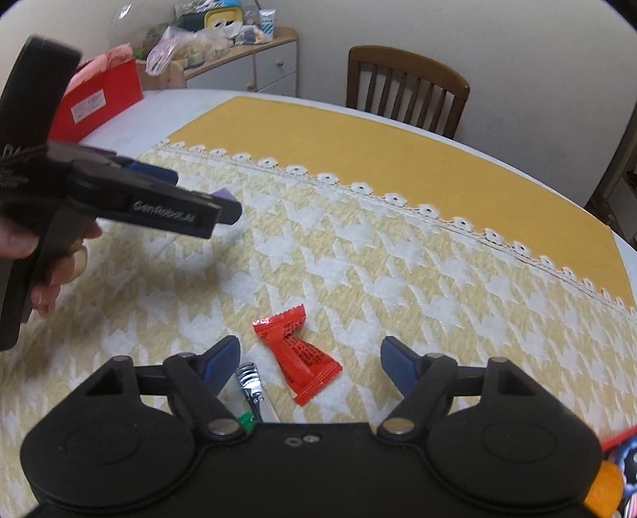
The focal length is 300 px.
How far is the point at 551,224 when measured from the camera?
0.271 metres

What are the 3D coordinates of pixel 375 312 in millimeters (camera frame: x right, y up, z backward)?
(43, -28, -201)

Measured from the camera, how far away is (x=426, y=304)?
20.5cm

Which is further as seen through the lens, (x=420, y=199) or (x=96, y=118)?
(x=96, y=118)

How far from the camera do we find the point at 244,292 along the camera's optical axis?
0.680 ft

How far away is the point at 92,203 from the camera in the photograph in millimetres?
108

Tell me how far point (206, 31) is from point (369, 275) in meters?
0.806

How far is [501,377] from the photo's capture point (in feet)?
0.248

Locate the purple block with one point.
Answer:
[224,194]

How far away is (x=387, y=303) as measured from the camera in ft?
0.673

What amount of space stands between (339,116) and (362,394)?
14.68 inches

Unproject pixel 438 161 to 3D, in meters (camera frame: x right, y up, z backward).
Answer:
(0.154, 0.136, -0.325)

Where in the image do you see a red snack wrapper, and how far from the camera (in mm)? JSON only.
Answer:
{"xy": [297, 353], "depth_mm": 165}

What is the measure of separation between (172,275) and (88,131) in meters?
0.466

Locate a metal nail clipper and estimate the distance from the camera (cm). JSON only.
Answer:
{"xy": [252, 385], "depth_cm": 16.2}

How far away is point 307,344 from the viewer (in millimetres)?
169

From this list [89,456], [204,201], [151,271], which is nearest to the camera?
[89,456]

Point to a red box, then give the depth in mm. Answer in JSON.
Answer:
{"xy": [100, 106], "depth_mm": 397}

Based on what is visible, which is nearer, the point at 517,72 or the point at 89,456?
the point at 89,456

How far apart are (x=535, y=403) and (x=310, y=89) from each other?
1.220 meters

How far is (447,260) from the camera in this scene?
9.07 inches
